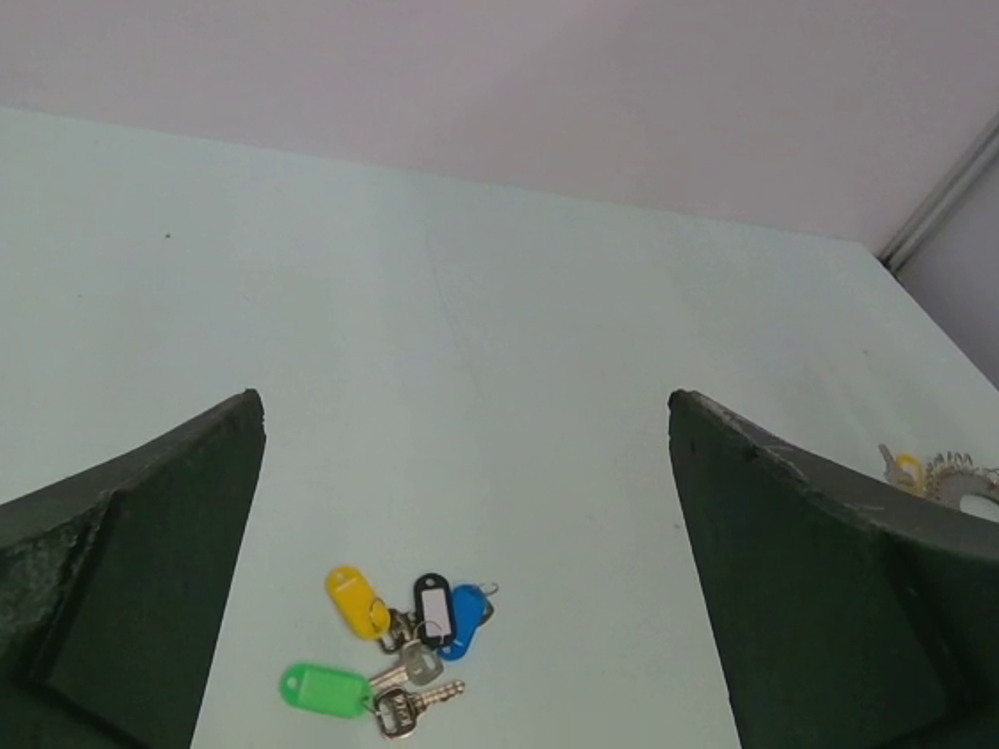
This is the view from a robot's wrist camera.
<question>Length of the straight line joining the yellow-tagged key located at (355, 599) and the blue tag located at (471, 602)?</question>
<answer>Straight line: 7.1 centimeters.</answer>
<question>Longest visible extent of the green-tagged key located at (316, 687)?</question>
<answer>Approximately 4.8 centimeters.</answer>
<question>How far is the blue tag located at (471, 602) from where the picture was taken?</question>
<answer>Its depth is about 42.1 centimeters.</answer>
